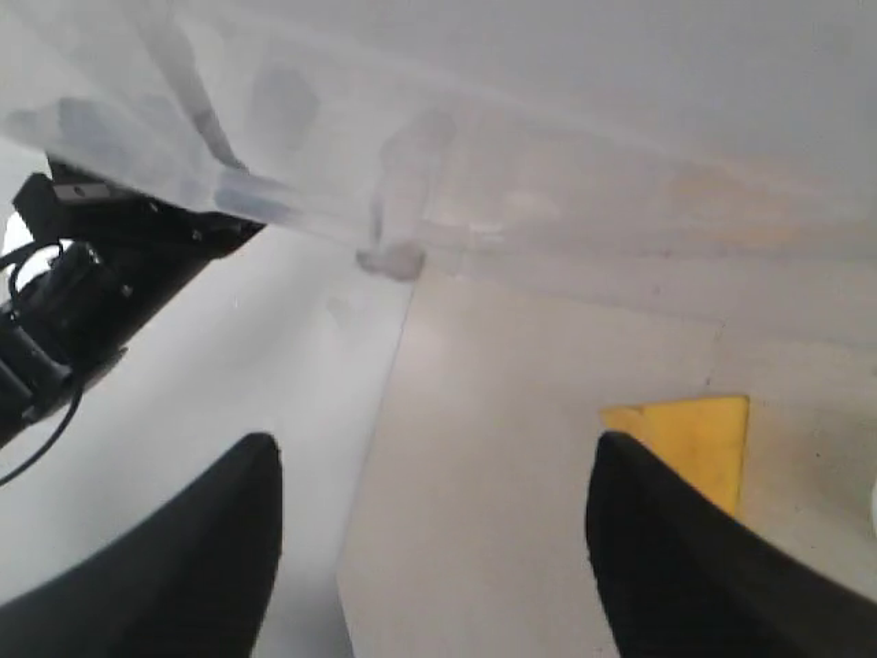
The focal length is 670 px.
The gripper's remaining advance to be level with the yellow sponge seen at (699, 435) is 13 cm.
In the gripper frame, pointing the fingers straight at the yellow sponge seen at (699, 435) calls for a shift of 10 cm to the right and 7 cm down.
